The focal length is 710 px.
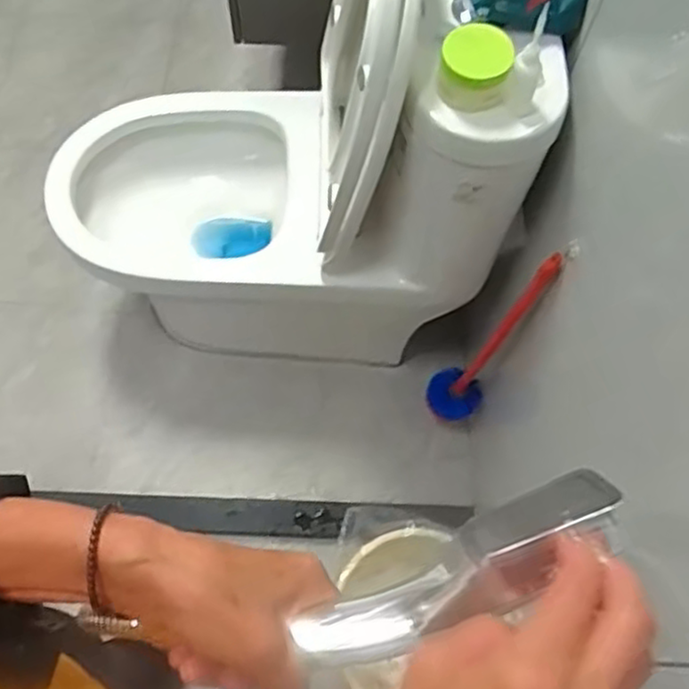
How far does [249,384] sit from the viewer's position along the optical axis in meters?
1.384

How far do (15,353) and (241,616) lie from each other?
4.192ft

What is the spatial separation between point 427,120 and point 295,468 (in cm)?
78.7

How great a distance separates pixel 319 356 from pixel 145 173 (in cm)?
46.1

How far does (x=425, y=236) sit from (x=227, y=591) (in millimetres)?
651

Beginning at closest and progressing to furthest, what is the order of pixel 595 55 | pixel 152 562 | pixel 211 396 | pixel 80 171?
pixel 152 562, pixel 595 55, pixel 80 171, pixel 211 396

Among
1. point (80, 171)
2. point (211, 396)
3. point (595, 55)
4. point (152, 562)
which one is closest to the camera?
point (152, 562)

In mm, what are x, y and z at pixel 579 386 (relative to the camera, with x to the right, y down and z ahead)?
(426, 75, 1314)

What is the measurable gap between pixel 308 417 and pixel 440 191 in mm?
667

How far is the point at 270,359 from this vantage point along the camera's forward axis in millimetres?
1386

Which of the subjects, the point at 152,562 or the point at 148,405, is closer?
the point at 152,562

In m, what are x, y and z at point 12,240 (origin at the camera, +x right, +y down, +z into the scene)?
(-0.706, -0.221, 1.487)

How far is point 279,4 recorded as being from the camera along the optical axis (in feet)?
4.193

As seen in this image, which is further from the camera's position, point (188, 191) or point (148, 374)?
point (148, 374)

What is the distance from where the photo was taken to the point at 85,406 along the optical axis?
1388 mm

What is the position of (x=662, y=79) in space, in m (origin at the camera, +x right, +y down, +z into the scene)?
(0.339, -0.283, 0.751)

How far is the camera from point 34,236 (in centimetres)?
148.7

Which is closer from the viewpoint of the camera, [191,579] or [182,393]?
[191,579]

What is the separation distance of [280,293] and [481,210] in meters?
0.331

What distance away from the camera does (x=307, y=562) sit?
36.1 centimetres

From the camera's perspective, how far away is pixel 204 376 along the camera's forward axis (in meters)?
1.382

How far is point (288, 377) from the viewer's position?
1.391m

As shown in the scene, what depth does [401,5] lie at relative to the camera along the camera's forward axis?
2.269 ft
